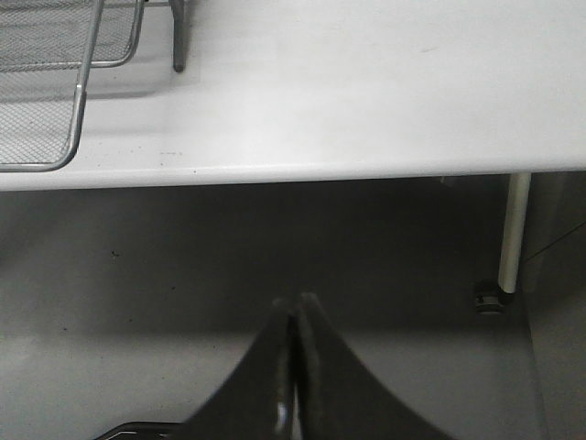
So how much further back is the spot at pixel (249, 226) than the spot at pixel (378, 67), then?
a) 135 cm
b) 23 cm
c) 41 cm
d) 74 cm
d)
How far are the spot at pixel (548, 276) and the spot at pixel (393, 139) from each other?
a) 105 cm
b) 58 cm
b)
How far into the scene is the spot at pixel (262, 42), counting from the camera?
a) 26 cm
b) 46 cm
b)
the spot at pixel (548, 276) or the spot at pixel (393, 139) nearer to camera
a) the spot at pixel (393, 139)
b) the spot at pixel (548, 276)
a)
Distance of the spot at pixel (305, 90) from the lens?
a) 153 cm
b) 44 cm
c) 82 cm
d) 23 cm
b)
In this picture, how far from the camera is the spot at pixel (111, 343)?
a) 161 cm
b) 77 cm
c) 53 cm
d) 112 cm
d)
